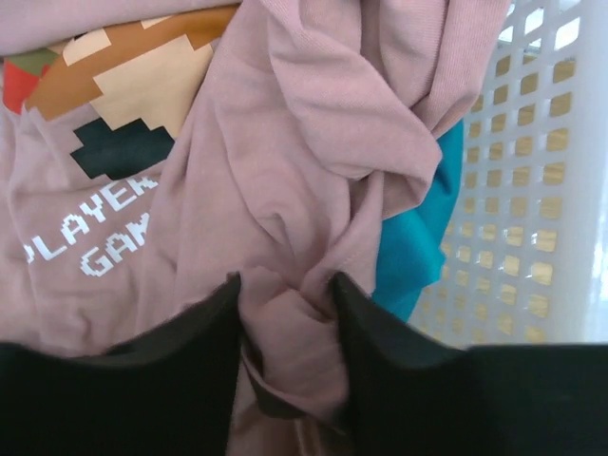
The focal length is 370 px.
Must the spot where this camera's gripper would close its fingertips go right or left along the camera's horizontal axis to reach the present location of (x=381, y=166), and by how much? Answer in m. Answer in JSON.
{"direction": "right", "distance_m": 0.032}

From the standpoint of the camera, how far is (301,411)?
0.415 ft

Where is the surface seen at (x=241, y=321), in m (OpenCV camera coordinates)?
(-0.021, 0.030, 0.123)

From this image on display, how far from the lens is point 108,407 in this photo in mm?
49

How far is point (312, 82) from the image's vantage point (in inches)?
4.78

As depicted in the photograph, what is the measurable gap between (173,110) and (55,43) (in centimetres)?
4.8

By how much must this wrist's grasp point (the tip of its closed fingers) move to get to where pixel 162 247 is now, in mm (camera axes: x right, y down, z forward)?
(-62, -12, 27)

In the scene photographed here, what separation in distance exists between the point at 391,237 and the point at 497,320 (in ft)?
0.15

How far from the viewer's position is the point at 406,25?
4.45 inches

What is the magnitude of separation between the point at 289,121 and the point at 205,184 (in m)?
0.04

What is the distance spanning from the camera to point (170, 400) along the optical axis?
0.203 ft

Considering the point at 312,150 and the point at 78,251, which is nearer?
the point at 312,150

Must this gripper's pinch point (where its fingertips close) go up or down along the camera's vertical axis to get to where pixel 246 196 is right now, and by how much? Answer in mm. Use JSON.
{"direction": "up", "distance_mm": 34}

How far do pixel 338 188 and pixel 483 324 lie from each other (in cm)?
7.4

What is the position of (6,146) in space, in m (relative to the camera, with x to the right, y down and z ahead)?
(-0.142, -0.040, 0.174)

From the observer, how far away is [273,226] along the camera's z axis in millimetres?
152

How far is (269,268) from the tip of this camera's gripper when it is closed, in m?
0.01

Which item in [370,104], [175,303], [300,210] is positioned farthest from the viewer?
[175,303]

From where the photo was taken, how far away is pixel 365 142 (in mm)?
126

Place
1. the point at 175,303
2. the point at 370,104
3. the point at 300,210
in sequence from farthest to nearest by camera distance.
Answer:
the point at 175,303
the point at 300,210
the point at 370,104

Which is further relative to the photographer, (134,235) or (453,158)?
(134,235)

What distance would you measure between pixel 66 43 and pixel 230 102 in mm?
67

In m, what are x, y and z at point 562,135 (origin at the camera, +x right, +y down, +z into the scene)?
(0.076, -0.029, 0.109)

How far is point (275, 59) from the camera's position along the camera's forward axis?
121 mm

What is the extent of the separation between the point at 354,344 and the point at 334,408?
43 mm

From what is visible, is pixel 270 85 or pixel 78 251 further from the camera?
pixel 78 251

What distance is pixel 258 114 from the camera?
14.8 centimetres
